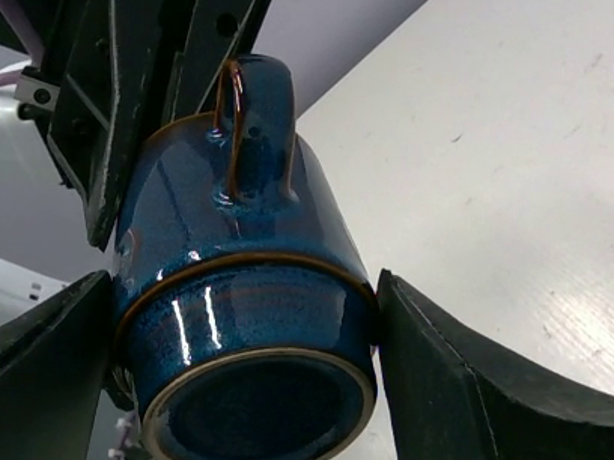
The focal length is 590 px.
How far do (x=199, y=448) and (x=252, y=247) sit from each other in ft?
0.15

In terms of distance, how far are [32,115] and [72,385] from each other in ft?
0.76

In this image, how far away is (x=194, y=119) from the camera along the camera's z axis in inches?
6.27

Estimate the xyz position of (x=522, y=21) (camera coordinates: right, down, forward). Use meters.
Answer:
(0.226, -0.219, 0.628)

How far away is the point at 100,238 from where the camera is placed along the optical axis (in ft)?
0.52

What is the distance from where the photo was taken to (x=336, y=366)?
118 mm

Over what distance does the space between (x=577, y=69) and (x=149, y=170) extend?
513 millimetres

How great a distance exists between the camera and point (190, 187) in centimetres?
13.7

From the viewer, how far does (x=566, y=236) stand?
0.47 m

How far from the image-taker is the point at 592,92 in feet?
1.74

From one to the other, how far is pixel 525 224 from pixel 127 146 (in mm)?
410

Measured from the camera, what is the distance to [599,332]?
0.42 meters

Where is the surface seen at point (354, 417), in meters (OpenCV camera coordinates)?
(0.010, 0.041, 0.131)

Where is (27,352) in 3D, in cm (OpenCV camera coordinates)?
(-4.5, 2.0, 9.3)

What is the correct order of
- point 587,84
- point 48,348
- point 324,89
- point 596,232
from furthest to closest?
point 324,89
point 587,84
point 596,232
point 48,348

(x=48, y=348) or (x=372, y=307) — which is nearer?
(x=48, y=348)

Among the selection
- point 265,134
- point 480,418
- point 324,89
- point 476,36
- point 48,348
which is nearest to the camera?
point 480,418

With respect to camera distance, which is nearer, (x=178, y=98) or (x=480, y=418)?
(x=480, y=418)

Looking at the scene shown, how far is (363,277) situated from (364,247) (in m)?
0.46

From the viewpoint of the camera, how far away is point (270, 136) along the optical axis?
130mm

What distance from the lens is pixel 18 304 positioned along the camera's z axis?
451mm

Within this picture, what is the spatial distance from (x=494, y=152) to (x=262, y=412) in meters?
0.48
